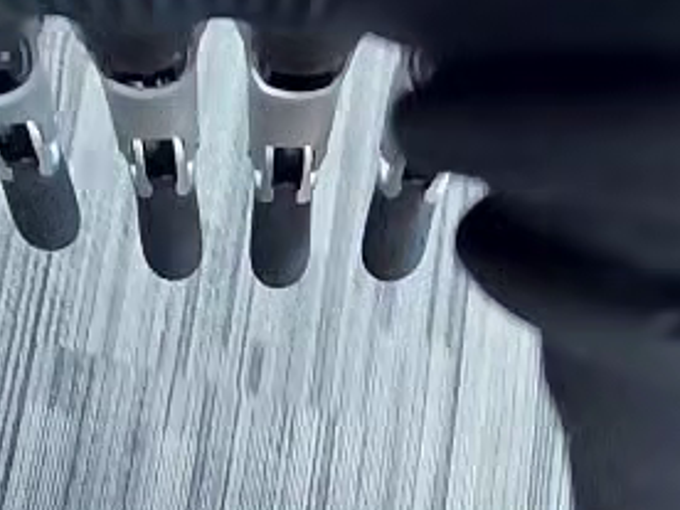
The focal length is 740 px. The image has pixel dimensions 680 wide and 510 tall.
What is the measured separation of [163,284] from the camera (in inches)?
24.57

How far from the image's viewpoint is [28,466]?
531 millimetres

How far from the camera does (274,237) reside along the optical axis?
0.178 metres

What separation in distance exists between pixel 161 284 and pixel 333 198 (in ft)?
0.626

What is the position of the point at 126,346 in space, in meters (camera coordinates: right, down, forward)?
(-0.173, 0.072, 0.595)

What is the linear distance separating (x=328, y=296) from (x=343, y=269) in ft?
0.102

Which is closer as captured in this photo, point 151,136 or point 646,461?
point 646,461

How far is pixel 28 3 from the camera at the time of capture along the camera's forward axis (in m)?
0.077

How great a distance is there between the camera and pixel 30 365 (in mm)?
553

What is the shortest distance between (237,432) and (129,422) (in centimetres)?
9.4

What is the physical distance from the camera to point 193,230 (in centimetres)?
18.3

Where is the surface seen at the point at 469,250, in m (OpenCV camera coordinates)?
(0.011, 0.000, 0.067)

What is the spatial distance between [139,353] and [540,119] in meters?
0.578

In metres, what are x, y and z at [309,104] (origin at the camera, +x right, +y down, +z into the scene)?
(-0.006, -0.027, 0.146)

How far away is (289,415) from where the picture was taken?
646 mm

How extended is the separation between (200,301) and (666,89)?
23.82 inches

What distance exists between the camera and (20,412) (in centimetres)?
53.9

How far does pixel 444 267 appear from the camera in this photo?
30.11 inches

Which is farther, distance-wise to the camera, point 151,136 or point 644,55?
point 151,136

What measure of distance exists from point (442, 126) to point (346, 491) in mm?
630
